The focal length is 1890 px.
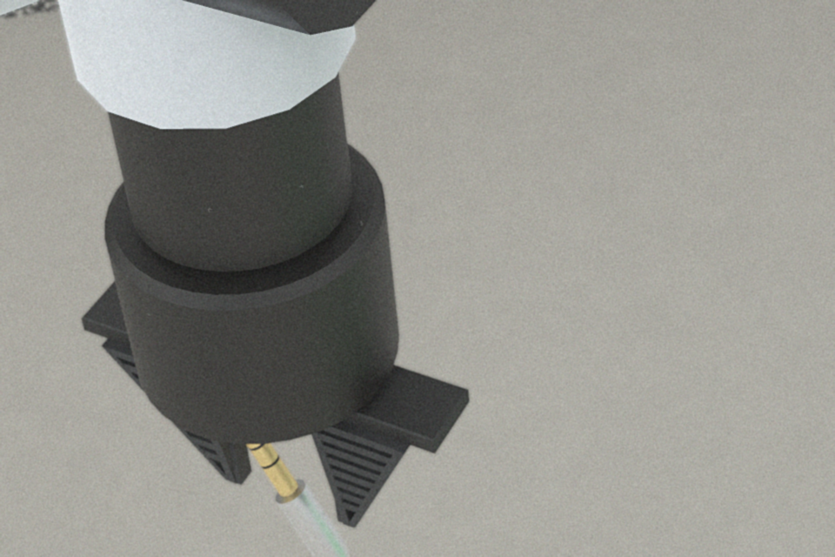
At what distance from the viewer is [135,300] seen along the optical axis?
48.9 centimetres

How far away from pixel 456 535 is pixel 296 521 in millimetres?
1351

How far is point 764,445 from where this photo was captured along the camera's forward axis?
2006mm

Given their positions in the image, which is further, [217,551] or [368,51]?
[368,51]

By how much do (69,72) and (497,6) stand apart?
0.602 metres

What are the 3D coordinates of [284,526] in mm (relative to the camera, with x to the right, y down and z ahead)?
(-135, 253, 1930)

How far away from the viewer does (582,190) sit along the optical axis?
7.684 feet

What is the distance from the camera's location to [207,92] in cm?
43.1

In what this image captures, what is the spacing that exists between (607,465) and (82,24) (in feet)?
5.252

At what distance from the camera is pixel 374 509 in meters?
1.946

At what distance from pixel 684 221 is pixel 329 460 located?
1789mm

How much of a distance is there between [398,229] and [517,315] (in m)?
0.209

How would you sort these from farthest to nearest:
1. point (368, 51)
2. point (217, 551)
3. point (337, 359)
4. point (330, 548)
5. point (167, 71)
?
point (368, 51)
point (217, 551)
point (330, 548)
point (337, 359)
point (167, 71)

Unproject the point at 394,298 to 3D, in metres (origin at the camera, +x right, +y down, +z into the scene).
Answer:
(-0.006, 0.005, 0.522)

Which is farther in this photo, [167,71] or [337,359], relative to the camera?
[337,359]

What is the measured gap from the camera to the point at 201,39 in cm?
42.0

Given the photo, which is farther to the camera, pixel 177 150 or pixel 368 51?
pixel 368 51

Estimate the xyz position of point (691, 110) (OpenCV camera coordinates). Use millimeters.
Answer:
(357, -218, 2465)

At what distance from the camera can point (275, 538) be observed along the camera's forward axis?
6.294ft

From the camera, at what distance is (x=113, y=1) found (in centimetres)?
41.8

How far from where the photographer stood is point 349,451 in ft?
1.749

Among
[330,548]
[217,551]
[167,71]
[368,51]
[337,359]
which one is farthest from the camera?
[368,51]
